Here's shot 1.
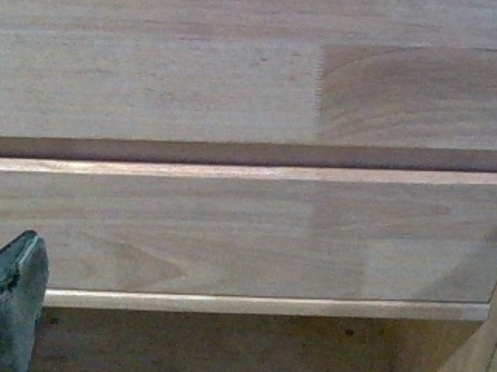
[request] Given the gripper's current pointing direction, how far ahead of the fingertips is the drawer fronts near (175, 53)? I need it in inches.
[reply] roughly 12.0 inches
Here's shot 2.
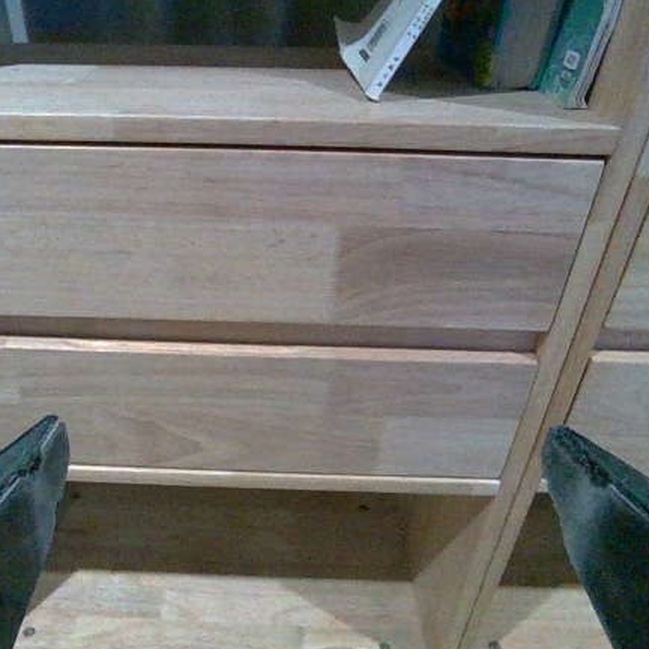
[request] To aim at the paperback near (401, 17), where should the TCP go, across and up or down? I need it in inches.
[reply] 3.8 inches to the right; 1.7 inches up
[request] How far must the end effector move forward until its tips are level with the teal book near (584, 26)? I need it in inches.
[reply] roughly 14.1 inches
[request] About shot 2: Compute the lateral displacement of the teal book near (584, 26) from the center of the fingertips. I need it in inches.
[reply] 8.4 inches to the right
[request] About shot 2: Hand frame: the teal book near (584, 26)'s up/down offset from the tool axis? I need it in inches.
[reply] 1.6 inches up
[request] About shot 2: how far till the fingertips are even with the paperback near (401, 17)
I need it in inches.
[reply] roughly 15.1 inches
